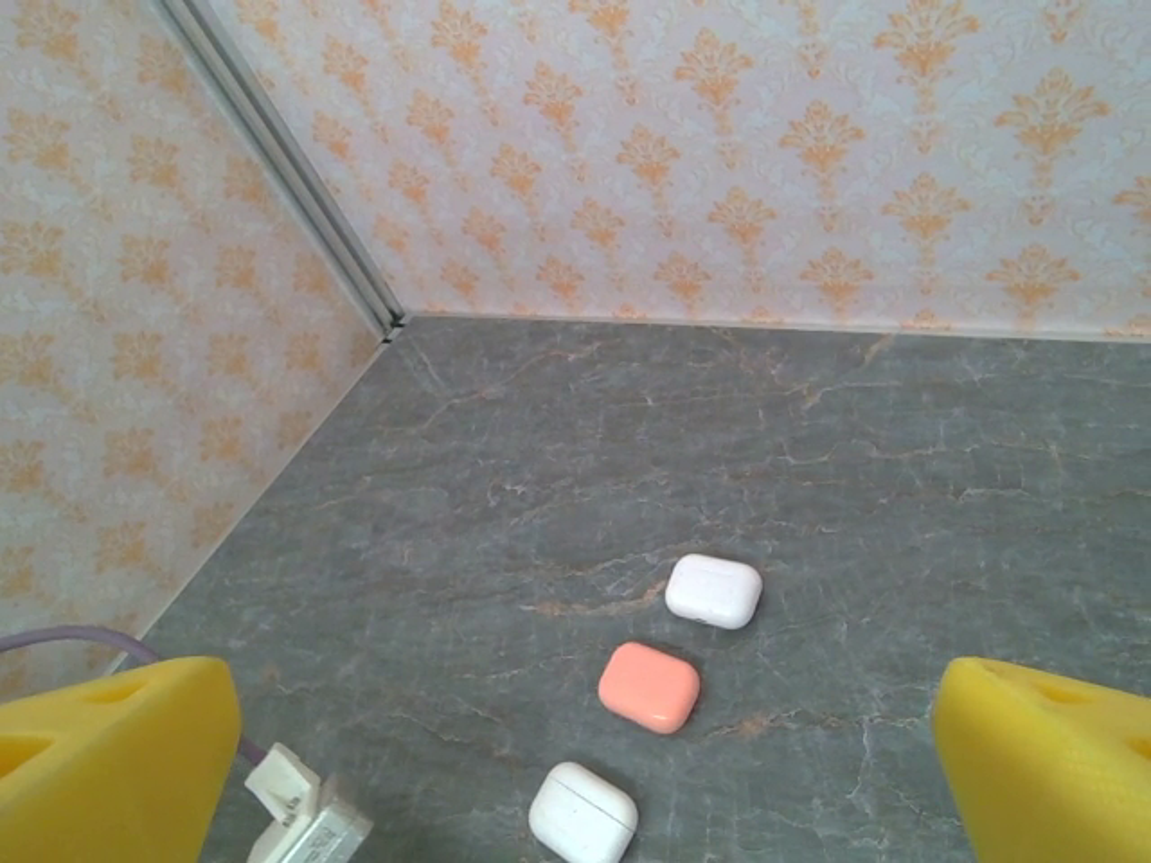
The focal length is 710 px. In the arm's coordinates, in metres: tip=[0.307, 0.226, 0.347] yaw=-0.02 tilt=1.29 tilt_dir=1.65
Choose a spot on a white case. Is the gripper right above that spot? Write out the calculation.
White case: pixel (713, 592)
Where the gripper would land: below the picture
Gap right in the picture ≈ -0.022 m
Gap up in the picture ≈ 0.213 m
Picture right, in the arm's axes = (cos(yaw), sin(yaw)) = (cos(-0.02), sin(-0.02)) = (1.000, -0.020)
Picture up, in the arm's axes = (-sin(yaw), cos(yaw)) = (0.020, 1.000)
Move = gap right × picture right + gap up × picture up = -0.022 × (1.000, -0.020) + 0.213 × (0.020, 1.000) = (-0.018, 0.213) m
New position = tip + move = (0.307, 0.226) + (-0.018, 0.213) = (0.289, 0.439) m
Length of the move = √((-0.018)² + 0.213²) = 0.214 m
Lined up (within 0.02 m)? 0.214 ≥ 0.02, so no
